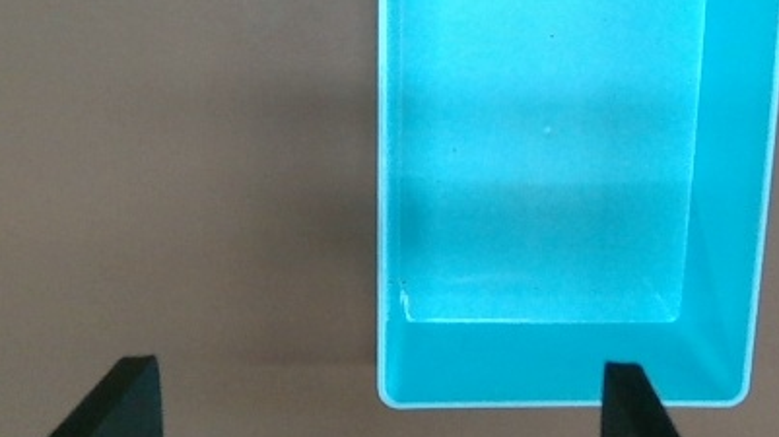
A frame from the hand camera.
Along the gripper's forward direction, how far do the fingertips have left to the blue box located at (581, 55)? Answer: Approximately 0.389 meters.
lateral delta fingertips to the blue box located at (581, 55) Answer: For the blue box located at (581, 55): 0.119 meters to the right.
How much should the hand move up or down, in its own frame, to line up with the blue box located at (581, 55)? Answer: 0.053 meters up in the tool frame.
